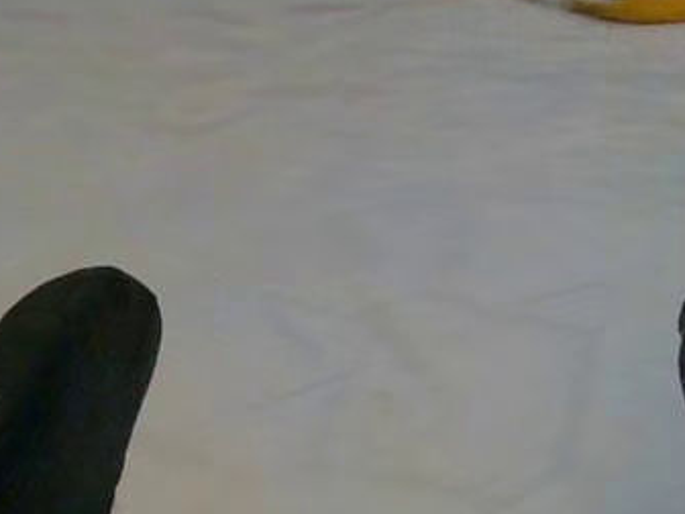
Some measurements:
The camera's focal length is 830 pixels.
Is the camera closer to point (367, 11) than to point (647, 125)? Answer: no
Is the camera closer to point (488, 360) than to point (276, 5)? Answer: yes
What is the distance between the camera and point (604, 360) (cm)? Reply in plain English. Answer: The camera sees point (604, 360) at a depth of 39.0 centimetres.
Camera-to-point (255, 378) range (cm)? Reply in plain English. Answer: The camera's distance to point (255, 378) comes out to 40.3 centimetres.
